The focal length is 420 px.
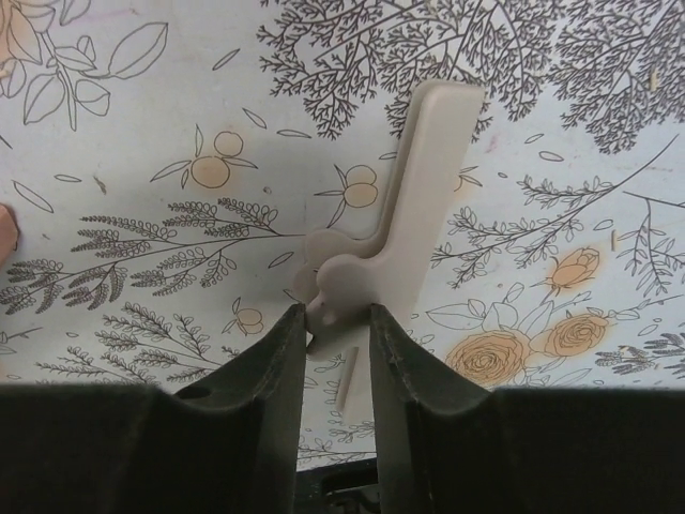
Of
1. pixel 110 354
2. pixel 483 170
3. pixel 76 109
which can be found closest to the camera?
pixel 76 109

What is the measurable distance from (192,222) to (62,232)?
0.139 feet

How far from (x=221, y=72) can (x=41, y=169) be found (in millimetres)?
63

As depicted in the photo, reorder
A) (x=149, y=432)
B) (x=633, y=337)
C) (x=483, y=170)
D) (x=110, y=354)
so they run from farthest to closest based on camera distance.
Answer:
(x=633, y=337), (x=110, y=354), (x=483, y=170), (x=149, y=432)

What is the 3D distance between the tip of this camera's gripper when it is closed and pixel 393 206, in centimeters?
4.3

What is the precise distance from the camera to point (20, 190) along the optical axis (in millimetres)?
127

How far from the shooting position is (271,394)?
0.07 meters

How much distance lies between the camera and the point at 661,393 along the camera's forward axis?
3.3 cm

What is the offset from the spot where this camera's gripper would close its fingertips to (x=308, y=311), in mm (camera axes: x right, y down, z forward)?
(-10, -2, -3)

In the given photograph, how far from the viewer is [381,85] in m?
0.12

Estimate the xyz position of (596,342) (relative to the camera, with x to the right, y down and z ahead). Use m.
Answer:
(0.116, 0.037, 0.190)

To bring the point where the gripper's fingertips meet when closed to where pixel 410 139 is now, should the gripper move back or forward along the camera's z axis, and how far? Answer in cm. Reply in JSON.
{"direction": "back", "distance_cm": 2.3}

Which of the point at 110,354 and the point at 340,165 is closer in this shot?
the point at 340,165

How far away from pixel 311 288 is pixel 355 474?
0.452 feet

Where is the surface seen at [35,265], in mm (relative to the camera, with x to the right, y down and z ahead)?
(-105, 1, 142)

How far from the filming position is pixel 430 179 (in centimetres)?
13.1

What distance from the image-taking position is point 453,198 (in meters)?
0.14

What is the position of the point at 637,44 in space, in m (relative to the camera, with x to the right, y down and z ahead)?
(0.084, -0.062, 0.119)

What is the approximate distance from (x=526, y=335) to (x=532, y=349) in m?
0.01

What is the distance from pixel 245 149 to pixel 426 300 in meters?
0.09

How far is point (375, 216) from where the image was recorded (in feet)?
0.47

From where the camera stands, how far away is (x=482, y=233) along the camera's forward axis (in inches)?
5.94

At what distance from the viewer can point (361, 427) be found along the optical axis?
21.1cm

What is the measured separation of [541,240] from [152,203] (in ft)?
0.45

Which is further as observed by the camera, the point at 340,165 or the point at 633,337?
the point at 633,337

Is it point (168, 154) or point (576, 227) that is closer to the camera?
point (168, 154)

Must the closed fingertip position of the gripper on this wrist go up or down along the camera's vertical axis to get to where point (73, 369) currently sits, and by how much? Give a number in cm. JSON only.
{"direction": "down", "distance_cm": 2.6}
